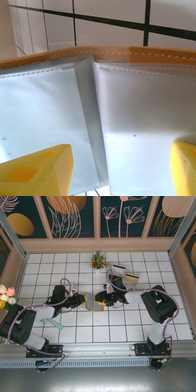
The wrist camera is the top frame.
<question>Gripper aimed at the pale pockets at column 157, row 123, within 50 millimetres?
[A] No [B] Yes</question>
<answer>B</answer>
